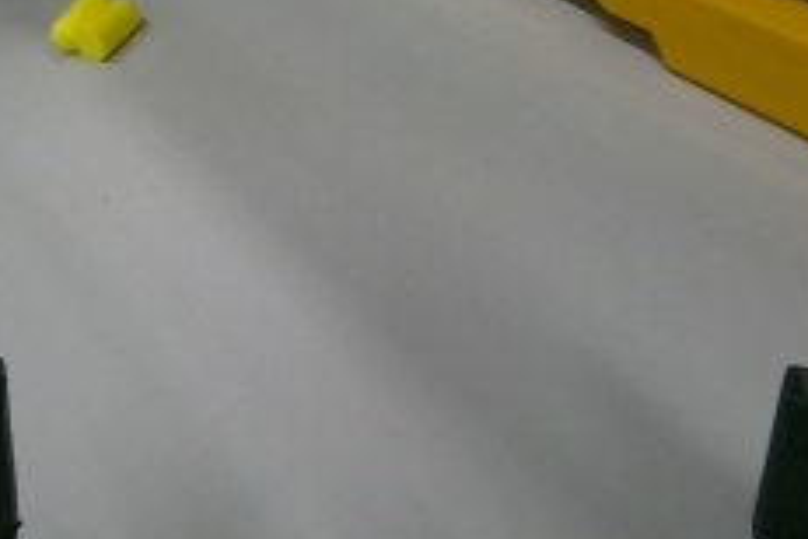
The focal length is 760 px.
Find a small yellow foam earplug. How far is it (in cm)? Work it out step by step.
Position in the image: (99, 19)
Edges: (74, 4), (118, 48)
Span in pixels = sqrt((118 - 74)**2 + (48 - 4)**2) = 62 px
Physical span ~ 2.1 cm
Distance = focal length * physical span / span in pixels = 760 * 2.1 / 62 = 25.7 cm
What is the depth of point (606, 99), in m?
0.208
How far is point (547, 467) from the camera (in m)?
0.147
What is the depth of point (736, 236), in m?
0.175
